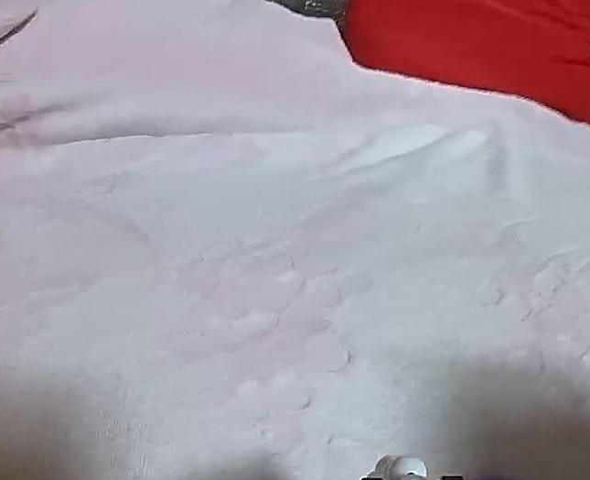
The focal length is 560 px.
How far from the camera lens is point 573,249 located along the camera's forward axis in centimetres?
37.0

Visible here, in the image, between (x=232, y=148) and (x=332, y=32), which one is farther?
(x=332, y=32)

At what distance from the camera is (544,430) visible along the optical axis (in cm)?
23.5

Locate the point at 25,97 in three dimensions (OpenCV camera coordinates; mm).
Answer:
(-246, -136, 459)

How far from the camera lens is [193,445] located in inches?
8.50

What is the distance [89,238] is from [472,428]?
241 millimetres

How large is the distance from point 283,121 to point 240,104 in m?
0.042

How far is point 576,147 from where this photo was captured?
1.841 ft

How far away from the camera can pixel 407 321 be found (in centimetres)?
28.9

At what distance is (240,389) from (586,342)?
19.8 cm

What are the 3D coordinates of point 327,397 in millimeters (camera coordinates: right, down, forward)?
(14, 70, 244)

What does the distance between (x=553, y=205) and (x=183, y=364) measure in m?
0.328

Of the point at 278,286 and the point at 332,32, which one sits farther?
the point at 332,32

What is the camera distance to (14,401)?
22.2cm

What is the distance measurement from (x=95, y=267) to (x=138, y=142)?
0.552 feet

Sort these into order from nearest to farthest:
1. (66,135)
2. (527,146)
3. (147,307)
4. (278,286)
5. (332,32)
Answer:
(147,307) → (278,286) → (66,135) → (527,146) → (332,32)

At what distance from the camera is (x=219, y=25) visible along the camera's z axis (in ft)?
1.763

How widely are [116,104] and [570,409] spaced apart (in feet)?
1.383

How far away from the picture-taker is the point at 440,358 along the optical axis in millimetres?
269

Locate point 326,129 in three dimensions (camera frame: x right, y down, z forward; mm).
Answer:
(25, -96, 485)

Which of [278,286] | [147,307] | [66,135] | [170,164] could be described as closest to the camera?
[147,307]

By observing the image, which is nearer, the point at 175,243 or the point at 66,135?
the point at 175,243

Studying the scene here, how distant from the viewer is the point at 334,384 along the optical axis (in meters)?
0.250
